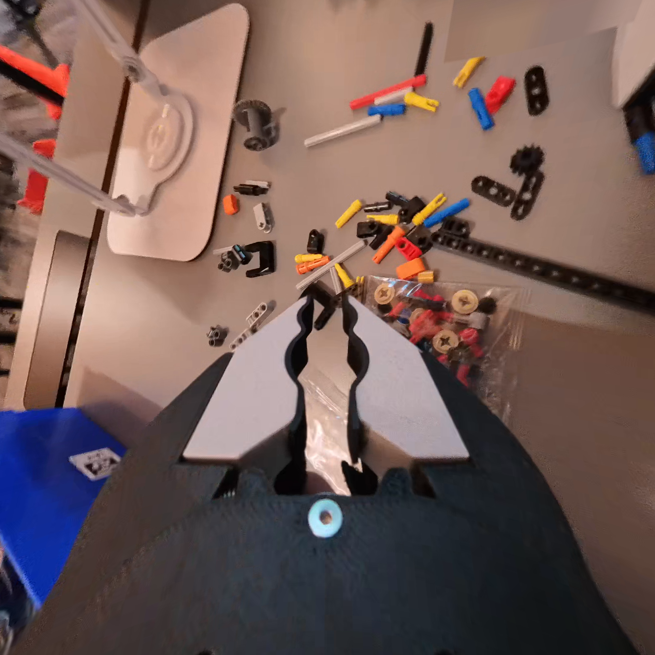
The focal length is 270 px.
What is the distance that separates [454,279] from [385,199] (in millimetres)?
66

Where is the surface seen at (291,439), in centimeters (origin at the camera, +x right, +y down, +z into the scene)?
(-0.9, 2.9, 7.1)

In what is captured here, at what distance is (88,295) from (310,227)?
306 millimetres

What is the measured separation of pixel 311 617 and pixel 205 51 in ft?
1.25

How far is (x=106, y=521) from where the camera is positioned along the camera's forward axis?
5.2cm

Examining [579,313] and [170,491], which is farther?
[579,313]

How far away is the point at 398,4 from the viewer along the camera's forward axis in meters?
0.18

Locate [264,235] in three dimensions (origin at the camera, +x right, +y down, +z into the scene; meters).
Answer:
(-0.049, -0.071, 0.214)

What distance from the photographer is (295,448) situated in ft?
0.25

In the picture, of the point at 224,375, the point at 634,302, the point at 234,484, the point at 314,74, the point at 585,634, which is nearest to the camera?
the point at 585,634

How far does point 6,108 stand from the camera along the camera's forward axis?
106.93 inches

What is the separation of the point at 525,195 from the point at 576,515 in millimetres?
152

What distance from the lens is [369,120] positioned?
0.572 feet

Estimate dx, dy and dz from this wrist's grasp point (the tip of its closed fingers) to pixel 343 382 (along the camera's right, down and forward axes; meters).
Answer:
(0.010, 0.051, 0.025)

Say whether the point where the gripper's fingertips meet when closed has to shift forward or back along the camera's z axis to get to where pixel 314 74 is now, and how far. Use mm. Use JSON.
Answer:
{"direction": "forward", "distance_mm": 50}

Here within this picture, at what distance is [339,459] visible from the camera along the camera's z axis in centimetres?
17.1

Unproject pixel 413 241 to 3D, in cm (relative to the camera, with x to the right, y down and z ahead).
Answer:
(4.9, -4.9, 15.6)

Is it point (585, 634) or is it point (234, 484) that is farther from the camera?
point (234, 484)

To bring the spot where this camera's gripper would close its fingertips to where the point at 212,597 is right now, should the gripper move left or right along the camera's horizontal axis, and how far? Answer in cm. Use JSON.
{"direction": "left", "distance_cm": 1.7}

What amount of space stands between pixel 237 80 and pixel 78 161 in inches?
11.12

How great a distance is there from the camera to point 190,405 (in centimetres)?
7.5

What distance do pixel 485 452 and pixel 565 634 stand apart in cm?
2.9

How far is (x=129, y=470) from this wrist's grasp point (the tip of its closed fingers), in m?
0.11

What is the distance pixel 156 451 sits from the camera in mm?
64

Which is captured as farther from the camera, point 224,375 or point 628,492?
point 628,492

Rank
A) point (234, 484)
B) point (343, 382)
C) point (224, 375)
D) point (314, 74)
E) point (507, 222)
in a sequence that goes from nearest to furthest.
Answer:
point (234, 484) < point (224, 375) < point (507, 222) < point (343, 382) < point (314, 74)

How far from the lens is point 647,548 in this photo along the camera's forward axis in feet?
0.37
